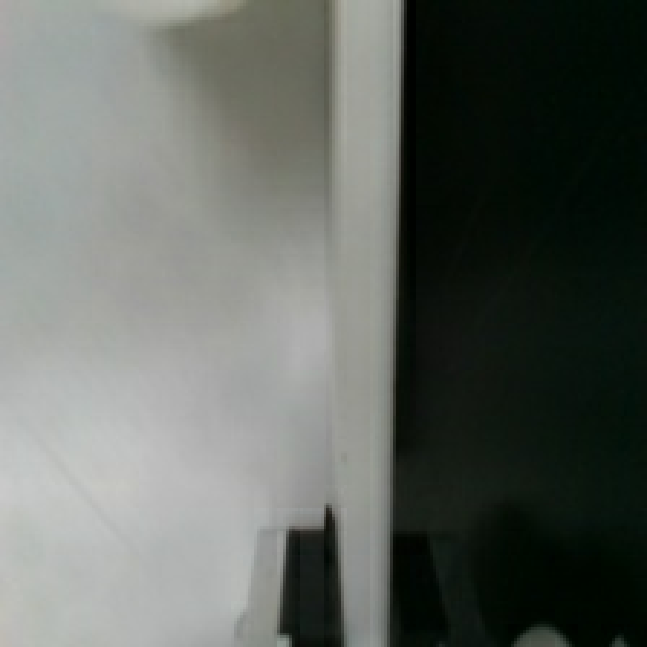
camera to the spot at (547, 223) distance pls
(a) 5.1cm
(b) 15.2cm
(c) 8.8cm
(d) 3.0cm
(c) 8.8cm

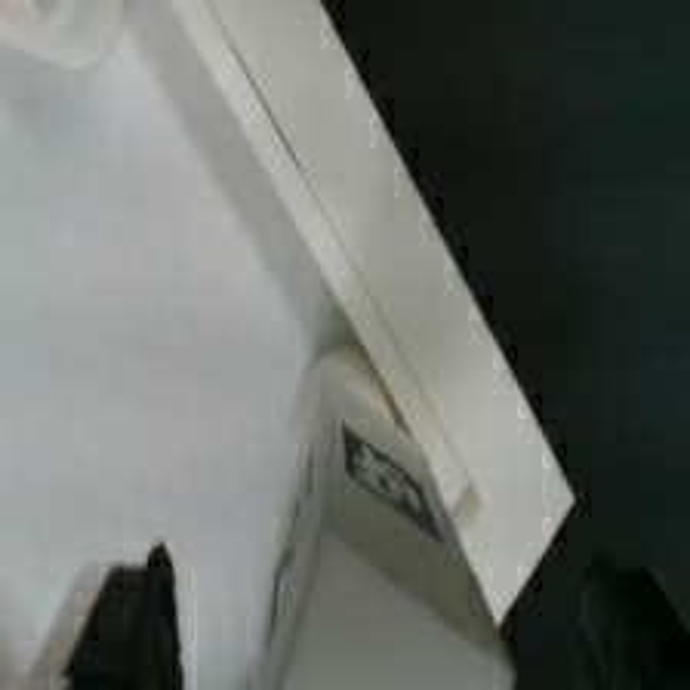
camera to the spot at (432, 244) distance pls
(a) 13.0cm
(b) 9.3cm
(a) 13.0cm

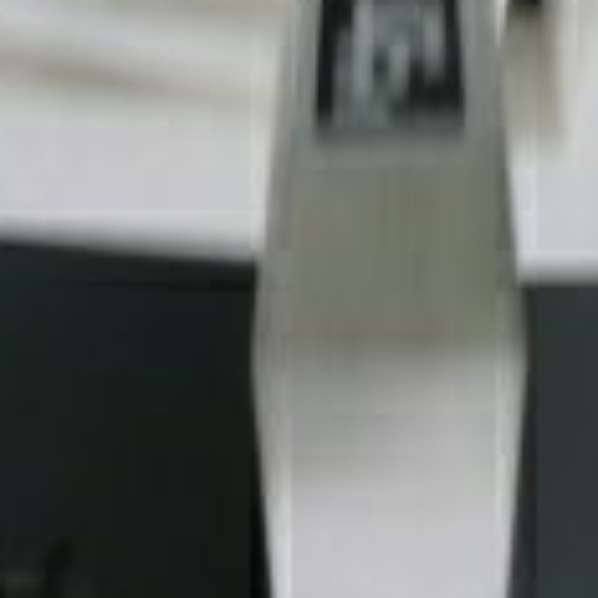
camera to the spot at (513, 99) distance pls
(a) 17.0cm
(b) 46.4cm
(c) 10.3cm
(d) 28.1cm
(a) 17.0cm

